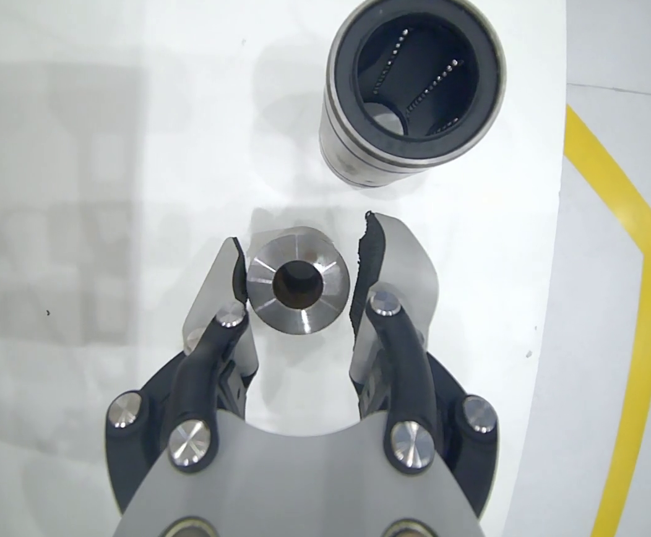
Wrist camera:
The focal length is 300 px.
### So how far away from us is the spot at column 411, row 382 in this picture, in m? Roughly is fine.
0.07 m.

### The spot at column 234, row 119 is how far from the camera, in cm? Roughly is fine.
14 cm.

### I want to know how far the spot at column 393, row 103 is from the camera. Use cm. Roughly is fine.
13 cm.

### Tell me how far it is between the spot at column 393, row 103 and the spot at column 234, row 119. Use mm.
80 mm.

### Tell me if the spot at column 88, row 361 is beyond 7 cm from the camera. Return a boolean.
True

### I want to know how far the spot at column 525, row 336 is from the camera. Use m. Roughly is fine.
0.17 m.

